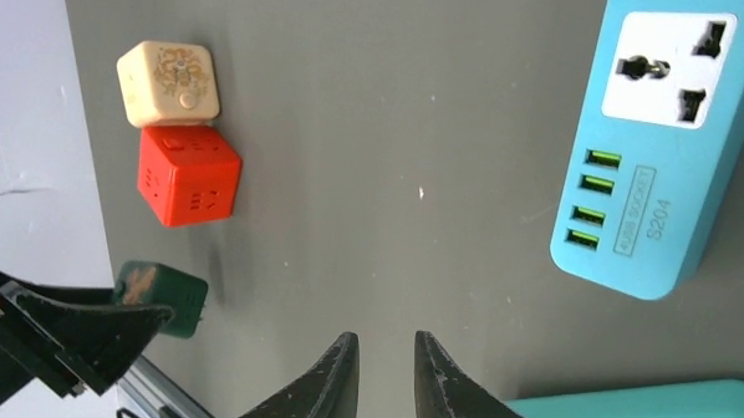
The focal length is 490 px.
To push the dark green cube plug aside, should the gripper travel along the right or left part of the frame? left
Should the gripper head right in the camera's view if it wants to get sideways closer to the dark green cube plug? no
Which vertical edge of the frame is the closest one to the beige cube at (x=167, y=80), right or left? left
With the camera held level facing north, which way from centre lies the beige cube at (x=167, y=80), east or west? west
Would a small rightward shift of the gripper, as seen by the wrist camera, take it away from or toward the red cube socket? away from
